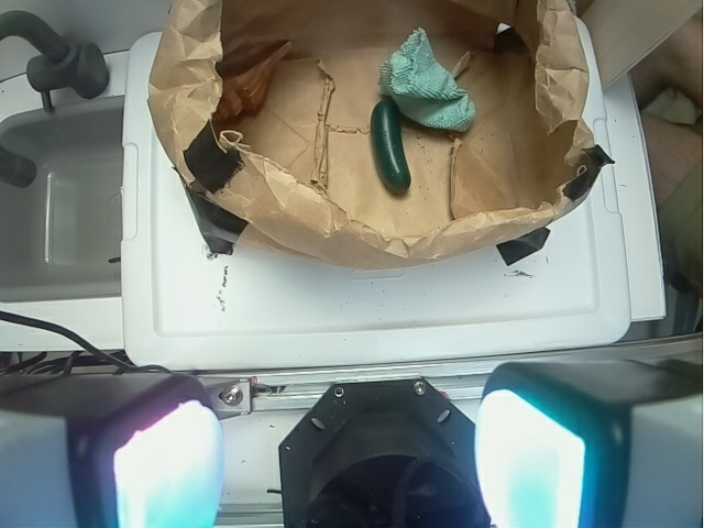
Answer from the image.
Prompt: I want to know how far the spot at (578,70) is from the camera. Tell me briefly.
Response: From where the picture was taken, the spot at (578,70) is about 200 millimetres away.

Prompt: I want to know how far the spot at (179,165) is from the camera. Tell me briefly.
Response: From where the picture was taken, the spot at (179,165) is about 183 millimetres away.

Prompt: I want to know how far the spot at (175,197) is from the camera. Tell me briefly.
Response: From where the picture was taken, the spot at (175,197) is about 299 millimetres away.

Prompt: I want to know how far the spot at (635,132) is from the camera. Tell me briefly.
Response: From where the picture was taken, the spot at (635,132) is about 291 millimetres away.

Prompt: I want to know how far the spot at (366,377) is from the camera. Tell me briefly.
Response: From where the picture was taken, the spot at (366,377) is about 279 millimetres away.

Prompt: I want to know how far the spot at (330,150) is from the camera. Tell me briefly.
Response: From where the picture was taken, the spot at (330,150) is about 296 millimetres away.

